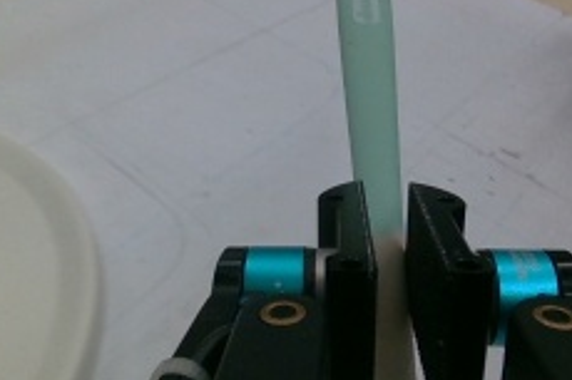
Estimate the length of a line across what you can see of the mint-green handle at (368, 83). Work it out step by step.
Actual span ≈ 1.0 cm
Edge pixels: (343, 86), (393, 82)
Apparent span = √((393 − 343)² + (86 − 82)²) = 50 px
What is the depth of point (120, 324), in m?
0.18
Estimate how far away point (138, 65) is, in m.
0.29
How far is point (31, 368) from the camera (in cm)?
15.9
